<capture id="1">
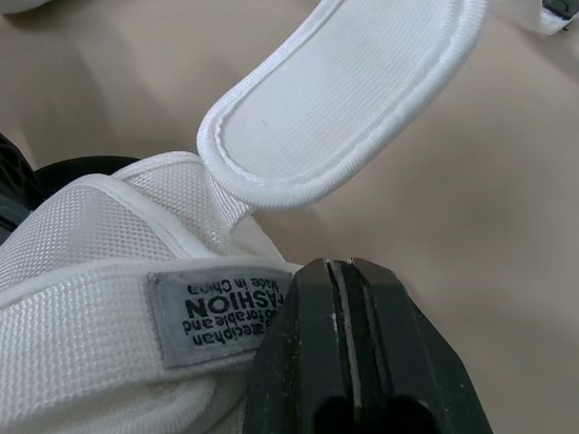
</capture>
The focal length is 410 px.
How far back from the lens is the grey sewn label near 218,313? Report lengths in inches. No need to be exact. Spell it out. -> three inches
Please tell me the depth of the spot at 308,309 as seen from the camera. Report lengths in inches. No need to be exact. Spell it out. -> three inches
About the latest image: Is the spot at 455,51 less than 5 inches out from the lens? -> yes
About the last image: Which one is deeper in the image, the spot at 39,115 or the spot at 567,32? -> the spot at 39,115
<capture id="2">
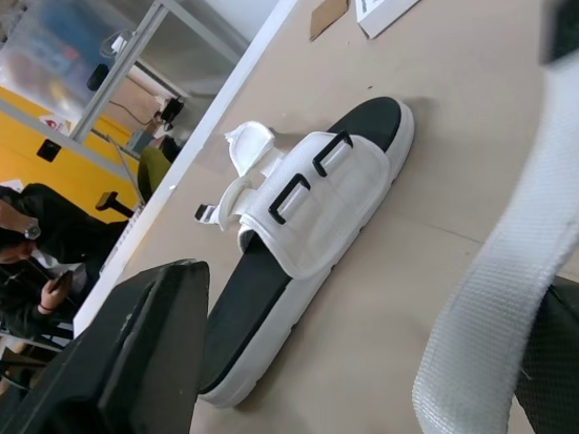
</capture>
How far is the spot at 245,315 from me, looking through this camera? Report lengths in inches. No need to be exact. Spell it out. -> eleven inches
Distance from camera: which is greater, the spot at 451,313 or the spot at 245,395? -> the spot at 245,395
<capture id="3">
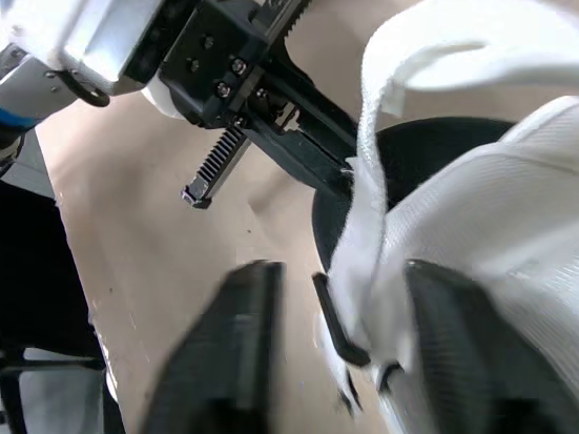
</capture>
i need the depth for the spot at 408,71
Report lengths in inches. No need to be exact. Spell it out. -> three inches
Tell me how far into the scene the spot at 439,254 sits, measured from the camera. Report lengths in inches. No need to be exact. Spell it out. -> four inches
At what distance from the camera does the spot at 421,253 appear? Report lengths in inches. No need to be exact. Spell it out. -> four inches
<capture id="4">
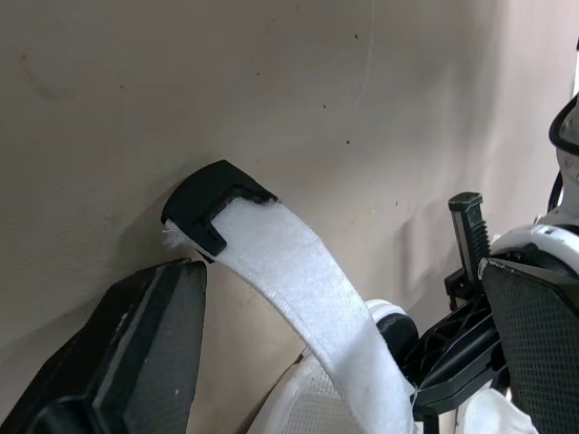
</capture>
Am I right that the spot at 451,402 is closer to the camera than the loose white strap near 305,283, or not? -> no
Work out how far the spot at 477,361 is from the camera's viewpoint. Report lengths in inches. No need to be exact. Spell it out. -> six inches
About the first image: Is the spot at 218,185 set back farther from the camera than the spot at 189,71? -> no
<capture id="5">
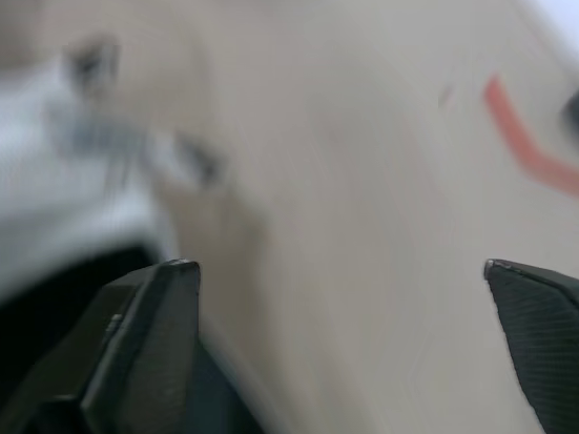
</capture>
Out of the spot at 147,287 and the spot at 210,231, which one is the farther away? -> the spot at 210,231
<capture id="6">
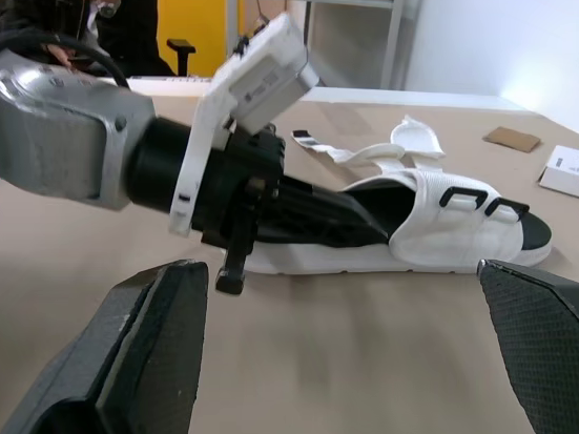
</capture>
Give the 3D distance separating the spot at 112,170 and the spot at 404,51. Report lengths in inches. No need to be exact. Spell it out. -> fifty inches
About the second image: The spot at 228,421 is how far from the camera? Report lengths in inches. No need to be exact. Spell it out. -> eleven inches
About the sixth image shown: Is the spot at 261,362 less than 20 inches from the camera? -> yes
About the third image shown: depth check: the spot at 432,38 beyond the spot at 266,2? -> no
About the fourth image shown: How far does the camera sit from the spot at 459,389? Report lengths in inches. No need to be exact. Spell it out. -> six inches
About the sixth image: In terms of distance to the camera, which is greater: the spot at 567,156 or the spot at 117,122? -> the spot at 567,156
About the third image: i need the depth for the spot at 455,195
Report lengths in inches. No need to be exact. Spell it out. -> four inches
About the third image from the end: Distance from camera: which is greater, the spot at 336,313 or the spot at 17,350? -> the spot at 336,313
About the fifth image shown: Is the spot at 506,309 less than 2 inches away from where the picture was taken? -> no
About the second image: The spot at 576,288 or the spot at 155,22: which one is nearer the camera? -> the spot at 576,288
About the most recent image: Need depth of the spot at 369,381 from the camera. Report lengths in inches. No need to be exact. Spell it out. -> eight inches
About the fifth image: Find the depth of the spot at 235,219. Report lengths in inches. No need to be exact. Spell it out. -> eight inches
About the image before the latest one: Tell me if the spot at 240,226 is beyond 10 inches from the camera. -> no
